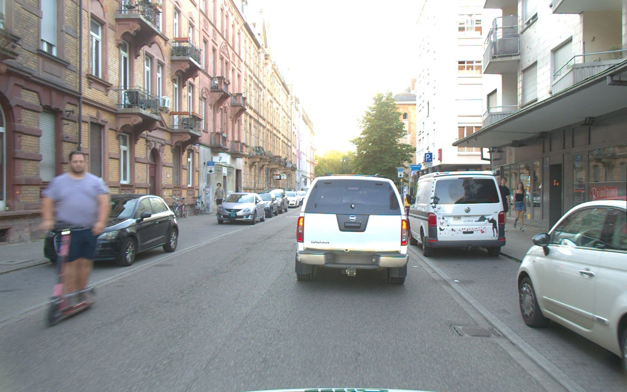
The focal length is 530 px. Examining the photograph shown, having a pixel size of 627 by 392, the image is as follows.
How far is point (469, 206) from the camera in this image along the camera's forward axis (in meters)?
12.2

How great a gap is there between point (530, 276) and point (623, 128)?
31.8 feet

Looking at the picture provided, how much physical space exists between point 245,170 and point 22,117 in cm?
3349

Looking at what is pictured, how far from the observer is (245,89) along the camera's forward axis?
1896 inches

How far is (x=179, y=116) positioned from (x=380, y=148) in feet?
120

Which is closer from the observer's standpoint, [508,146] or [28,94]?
[28,94]

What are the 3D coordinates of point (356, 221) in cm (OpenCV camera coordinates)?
(57, 41, 786)

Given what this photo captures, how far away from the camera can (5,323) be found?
20.9 feet

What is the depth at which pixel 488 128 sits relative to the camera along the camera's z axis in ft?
64.4

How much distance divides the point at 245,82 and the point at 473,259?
129 ft

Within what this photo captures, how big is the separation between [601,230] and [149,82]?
912 inches

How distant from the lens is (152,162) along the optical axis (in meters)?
25.5

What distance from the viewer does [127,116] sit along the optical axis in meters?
21.0

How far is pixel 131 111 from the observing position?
20.8 meters

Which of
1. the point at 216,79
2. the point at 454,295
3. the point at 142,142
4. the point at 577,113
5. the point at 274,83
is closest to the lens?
the point at 454,295

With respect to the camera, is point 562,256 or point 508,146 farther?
point 508,146

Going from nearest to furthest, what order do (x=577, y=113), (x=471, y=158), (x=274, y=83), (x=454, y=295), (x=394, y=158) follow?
(x=454, y=295)
(x=577, y=113)
(x=471, y=158)
(x=394, y=158)
(x=274, y=83)

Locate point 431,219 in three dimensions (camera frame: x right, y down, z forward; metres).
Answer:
(2.65, 0.60, 12.43)

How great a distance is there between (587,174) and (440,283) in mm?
9278

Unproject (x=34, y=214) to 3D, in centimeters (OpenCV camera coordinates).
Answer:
(-825, 60, 1532)

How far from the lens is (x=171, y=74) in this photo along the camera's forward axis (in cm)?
2743

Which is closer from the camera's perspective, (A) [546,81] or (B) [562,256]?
(B) [562,256]

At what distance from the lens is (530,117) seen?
16.4m
